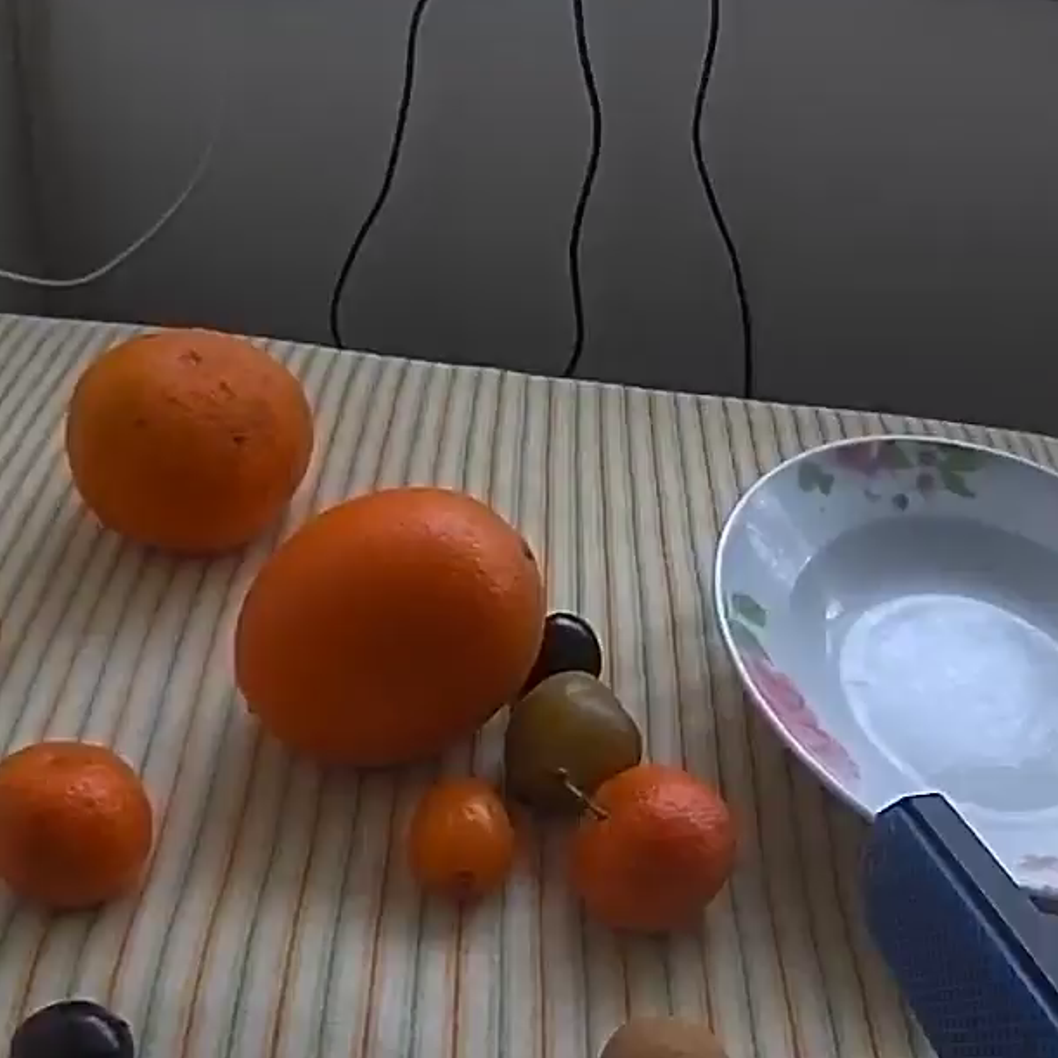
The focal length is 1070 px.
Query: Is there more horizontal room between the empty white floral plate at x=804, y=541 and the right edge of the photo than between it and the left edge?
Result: No.
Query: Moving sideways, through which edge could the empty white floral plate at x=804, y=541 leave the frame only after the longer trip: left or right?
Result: Left.
